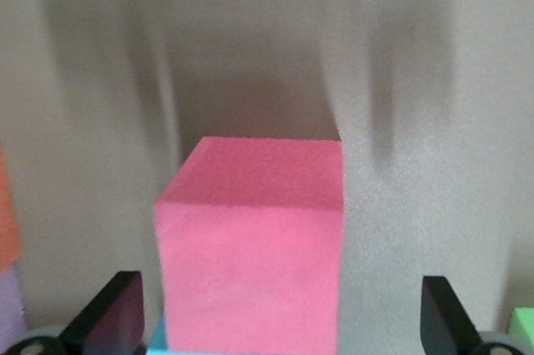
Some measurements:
Question: Guess the length of the red block.
Answer: 8.1 cm

Question: The red block — how wide is it in reality?
Answer: 5.3 cm

